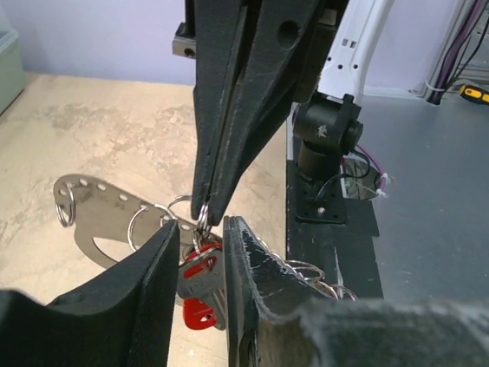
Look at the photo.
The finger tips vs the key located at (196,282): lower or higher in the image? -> Higher
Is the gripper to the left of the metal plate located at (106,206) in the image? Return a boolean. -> False
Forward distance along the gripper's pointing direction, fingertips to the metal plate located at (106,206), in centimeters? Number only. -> 1.5
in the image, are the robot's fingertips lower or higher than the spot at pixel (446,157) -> Lower
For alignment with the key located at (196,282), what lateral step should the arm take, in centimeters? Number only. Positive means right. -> -0.4
